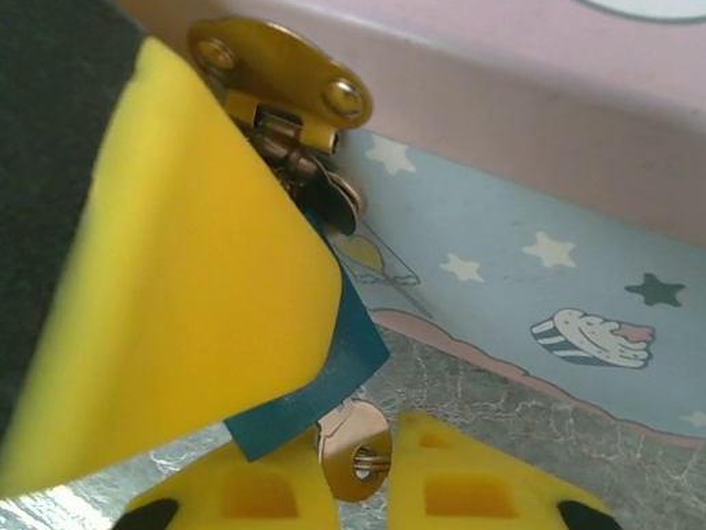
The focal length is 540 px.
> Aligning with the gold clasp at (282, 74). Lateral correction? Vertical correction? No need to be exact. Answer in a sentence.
To point right at the gold clasp at (282, 74), I need to shift 1 cm to the left and 6 cm up.
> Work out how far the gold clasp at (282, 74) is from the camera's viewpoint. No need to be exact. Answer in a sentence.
The gold clasp at (282, 74) has a depth from the camera of 6 cm.
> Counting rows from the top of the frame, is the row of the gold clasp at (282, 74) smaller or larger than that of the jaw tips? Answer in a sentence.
The row number is smaller for the gold clasp at (282, 74).
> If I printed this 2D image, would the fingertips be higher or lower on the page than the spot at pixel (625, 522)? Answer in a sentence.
The fingertips are higher in the 2D image.
